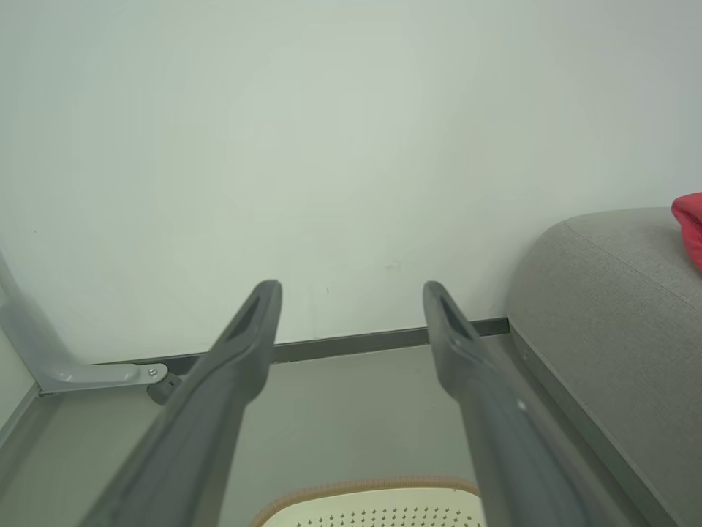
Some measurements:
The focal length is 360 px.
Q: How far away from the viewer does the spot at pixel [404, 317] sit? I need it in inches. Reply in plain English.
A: In this image, the depth of the spot at pixel [404, 317] is roughly 30.3 in.
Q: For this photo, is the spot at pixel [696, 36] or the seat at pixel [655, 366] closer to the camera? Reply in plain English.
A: From the camera's viewpoint, the closer of the spot at pixel [696, 36] and the seat at pixel [655, 366] is the seat at pixel [655, 366].
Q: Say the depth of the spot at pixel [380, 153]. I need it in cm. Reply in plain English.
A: The z-distance from the camera to the spot at pixel [380, 153] is 57.7 cm.
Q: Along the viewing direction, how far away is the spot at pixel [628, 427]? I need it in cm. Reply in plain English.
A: The camera is separated from the spot at pixel [628, 427] by 46.6 cm.
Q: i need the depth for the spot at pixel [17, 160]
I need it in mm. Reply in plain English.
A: Seen from the camera, the spot at pixel [17, 160] lies at a depth of 483 mm.
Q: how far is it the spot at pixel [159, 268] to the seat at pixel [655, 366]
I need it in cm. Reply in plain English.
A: Measured in 3D, the distance from the spot at pixel [159, 268] to the seat at pixel [655, 366] is 73.8 cm.
